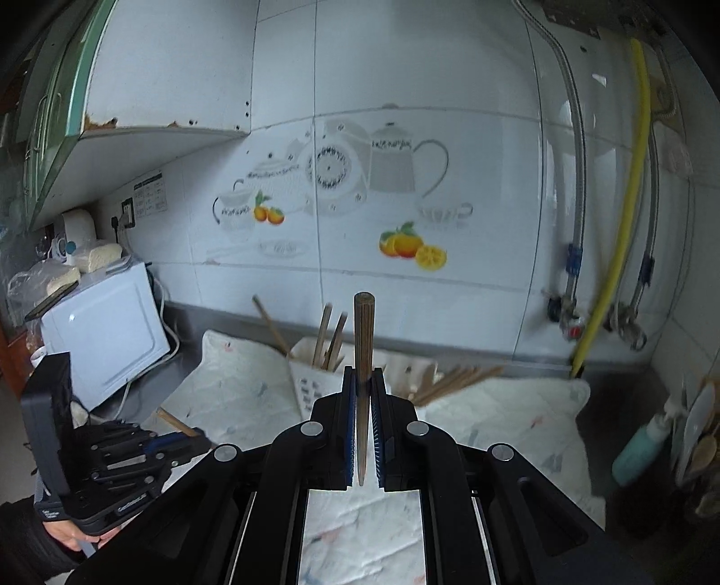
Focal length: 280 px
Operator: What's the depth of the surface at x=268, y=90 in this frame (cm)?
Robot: Approximately 34.1 cm.
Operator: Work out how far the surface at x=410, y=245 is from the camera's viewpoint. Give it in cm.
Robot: 39.0 cm, roughly.
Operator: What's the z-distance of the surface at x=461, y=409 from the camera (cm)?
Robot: It's roughly 42.2 cm from the lens.
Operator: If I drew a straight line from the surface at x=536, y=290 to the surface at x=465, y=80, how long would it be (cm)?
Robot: ~31.9 cm
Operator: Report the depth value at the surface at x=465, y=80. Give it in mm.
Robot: Roughly 262 mm.
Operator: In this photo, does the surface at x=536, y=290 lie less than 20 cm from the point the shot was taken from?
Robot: no
